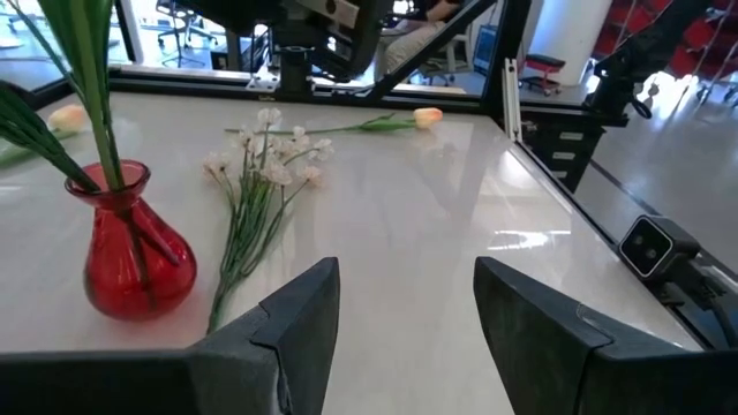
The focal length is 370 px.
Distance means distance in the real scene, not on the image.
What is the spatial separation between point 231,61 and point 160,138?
1.724 metres

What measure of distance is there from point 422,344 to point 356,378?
0.055 m

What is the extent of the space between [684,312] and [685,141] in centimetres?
407.2

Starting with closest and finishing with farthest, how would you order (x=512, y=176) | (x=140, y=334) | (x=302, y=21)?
(x=302, y=21)
(x=140, y=334)
(x=512, y=176)

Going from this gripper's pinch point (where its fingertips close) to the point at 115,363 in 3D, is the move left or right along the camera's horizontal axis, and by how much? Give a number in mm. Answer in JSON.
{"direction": "left", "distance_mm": 35}

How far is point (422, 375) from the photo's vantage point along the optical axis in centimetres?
24.8

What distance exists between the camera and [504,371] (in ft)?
0.286

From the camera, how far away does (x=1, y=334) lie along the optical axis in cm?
24.1

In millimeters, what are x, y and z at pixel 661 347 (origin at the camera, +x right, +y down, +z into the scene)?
(46, 22, 59)

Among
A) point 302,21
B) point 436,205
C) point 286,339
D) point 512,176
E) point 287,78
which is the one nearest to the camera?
point 286,339

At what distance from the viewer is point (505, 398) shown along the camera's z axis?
0.789ft

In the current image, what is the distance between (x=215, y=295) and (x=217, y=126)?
13.60 inches

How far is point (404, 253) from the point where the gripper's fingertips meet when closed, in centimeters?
24.2

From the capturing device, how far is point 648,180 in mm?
2621

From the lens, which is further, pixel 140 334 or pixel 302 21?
pixel 140 334

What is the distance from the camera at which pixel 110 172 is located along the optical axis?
202 mm

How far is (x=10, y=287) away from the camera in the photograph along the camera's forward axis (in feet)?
0.895

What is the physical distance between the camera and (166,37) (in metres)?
3.711

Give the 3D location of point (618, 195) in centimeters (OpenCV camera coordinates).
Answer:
(158.3, -10.2, 238.1)

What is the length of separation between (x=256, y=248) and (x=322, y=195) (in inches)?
4.29

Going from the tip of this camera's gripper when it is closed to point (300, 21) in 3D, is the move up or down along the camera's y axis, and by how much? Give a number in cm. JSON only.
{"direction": "up", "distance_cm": 11.8}

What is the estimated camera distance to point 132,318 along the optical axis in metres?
0.237

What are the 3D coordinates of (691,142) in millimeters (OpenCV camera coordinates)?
(2921, -632, 3382)

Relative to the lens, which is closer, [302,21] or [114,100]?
[302,21]

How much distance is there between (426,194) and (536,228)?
12.8cm

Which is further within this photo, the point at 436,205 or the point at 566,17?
the point at 566,17

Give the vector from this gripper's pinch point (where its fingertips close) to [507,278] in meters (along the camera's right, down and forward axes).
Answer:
(0.022, -0.003, -0.021)
